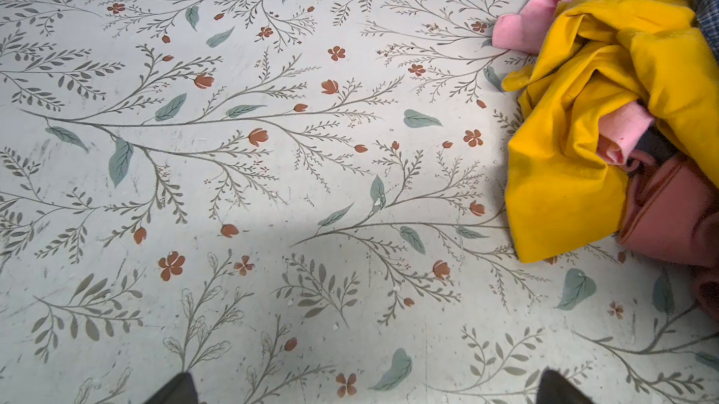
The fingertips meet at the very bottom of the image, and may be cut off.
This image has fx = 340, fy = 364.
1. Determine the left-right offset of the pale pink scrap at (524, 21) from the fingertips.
right by 0.154m
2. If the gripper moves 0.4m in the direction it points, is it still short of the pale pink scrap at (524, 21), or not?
no
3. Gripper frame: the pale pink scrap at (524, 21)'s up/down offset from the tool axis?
up by 0.080m
